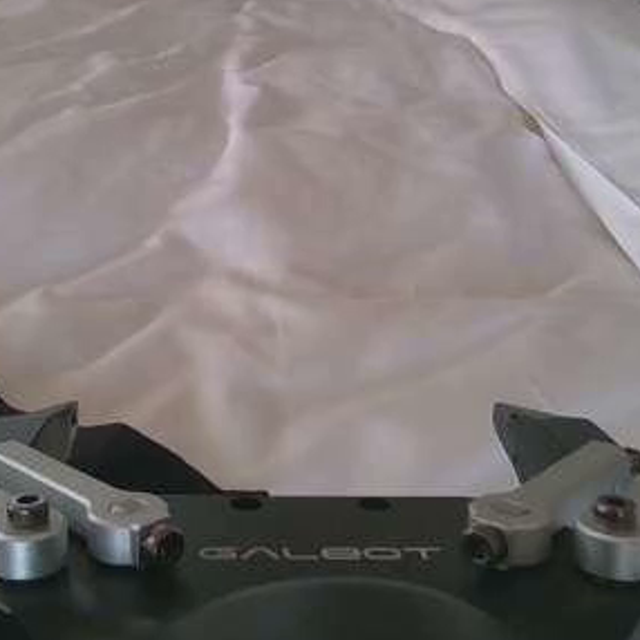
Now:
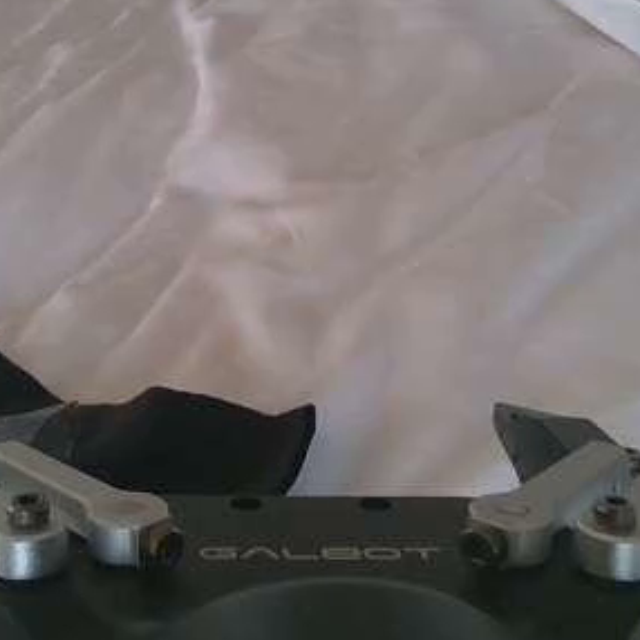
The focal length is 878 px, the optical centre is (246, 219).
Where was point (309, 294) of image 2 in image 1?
[277, 389]
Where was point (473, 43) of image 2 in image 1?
[496, 206]
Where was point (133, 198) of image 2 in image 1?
[131, 229]
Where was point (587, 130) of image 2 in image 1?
[580, 330]
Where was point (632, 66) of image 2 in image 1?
[635, 283]
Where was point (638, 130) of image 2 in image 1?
[627, 348]
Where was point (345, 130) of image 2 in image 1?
[354, 243]
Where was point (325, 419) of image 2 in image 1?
hidden
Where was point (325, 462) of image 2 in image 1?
hidden
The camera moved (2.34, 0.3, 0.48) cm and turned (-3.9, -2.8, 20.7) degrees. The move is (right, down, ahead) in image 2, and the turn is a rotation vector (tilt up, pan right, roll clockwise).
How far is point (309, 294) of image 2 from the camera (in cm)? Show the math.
Same point in image 1: (277, 389)
Lens distortion: small
With the camera's turn undone = (277, 389) rotated by (3.9, 2.8, -20.7) degrees = (366, 300)
Disparity in x = 366 - 309 = 57 px
Pixels from centre = 366 - 246 = 120 px
Depth = (focal length * move right - pixels from centre * move ahead) / disparity = (878 * 2.34 - 120 * 0.48) / 57 = (2054.52 - 57.6) / 57 = 1996.92 / 57 = 35.0 cm
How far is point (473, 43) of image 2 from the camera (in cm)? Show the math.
Same point in image 1: (496, 206)
Lens distortion: small
With the camera's turn undone = (496, 206) rotated by (3.9, 2.8, -20.7) degrees = (512, 49)
Disparity in x = 512 - 473 = 39 px
Pixels from centre = 512 - 246 = 266 px
Depth = (focal length * move right - pixels from centre * move ahead) / disparity = (878 * 2.34 - 266 * 0.48) / 39 = (2054.52 - 127.68) / 39 = 1926.84 / 39 = 49.4 cm
